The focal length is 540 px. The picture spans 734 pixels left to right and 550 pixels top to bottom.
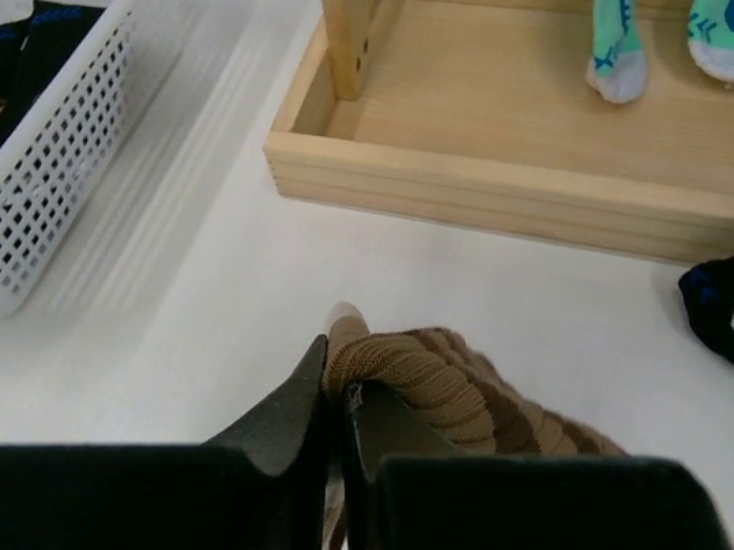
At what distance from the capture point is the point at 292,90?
352mm

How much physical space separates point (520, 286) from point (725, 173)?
0.518 ft

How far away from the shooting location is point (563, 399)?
0.29 m

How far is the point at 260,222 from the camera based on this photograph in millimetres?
364

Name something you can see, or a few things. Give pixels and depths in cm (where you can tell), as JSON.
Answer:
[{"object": "table", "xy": [185, 309], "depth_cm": 33.6}, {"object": "white basket", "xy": [63, 132], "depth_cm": 32.2}, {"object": "brown striped sock", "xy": [459, 384]}]

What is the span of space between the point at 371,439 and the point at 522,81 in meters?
0.38

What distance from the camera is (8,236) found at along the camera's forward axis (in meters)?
0.30

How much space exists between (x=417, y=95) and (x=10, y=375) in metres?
0.34

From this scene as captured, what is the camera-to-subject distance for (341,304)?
32.8 centimetres

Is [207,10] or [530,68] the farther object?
[207,10]

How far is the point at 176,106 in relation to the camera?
0.43 meters

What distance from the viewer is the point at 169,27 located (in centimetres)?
41.8

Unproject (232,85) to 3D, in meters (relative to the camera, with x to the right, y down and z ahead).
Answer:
(-0.111, -0.157, 0.435)

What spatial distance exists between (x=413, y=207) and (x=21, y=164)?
0.23m

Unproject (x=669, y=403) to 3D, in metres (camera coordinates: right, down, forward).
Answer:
(0.160, 0.068, 0.285)

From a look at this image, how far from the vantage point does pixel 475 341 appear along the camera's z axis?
0.31 meters

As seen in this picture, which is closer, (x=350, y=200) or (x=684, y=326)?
(x=684, y=326)

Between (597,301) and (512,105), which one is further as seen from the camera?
(512,105)
